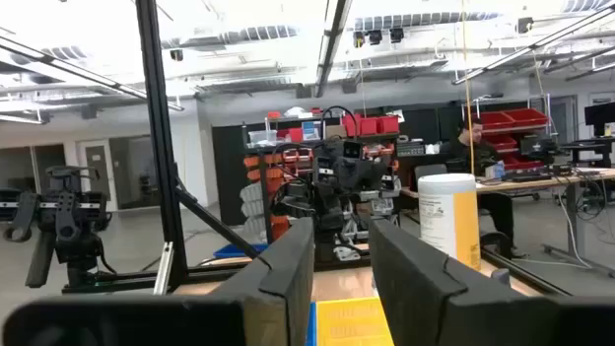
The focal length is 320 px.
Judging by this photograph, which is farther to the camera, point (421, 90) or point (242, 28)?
point (421, 90)

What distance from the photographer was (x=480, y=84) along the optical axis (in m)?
5.032

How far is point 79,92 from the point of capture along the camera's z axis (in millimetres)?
4947

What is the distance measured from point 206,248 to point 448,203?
11.031 ft

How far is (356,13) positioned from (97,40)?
2989 millimetres

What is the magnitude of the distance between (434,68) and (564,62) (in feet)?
6.484

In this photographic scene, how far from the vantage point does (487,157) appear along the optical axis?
8.333 feet

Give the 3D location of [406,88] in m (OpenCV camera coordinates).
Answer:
(1.587, -1.359, 5.109)

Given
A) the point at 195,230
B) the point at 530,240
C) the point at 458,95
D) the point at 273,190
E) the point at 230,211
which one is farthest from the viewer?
the point at 458,95

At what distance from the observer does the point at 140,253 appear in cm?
372.1

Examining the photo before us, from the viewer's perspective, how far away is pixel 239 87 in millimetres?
5164

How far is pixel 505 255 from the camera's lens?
0.759 meters

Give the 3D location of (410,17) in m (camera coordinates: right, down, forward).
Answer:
(1.152, -1.743, 3.558)

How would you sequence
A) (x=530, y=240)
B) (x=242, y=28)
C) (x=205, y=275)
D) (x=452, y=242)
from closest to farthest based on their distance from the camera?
(x=452, y=242)
(x=205, y=275)
(x=530, y=240)
(x=242, y=28)

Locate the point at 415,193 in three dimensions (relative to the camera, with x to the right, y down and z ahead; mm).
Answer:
(770, 148, 2275)

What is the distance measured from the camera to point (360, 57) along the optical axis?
14.529 feet

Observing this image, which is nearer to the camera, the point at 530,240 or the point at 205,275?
the point at 205,275

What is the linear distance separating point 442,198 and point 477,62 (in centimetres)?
511.1

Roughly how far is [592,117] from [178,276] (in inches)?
193.59

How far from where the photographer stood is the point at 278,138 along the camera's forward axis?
303.4 centimetres

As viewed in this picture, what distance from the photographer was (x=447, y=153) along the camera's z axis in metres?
2.388

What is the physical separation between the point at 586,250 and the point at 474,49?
296.3 cm

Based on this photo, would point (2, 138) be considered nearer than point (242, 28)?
No
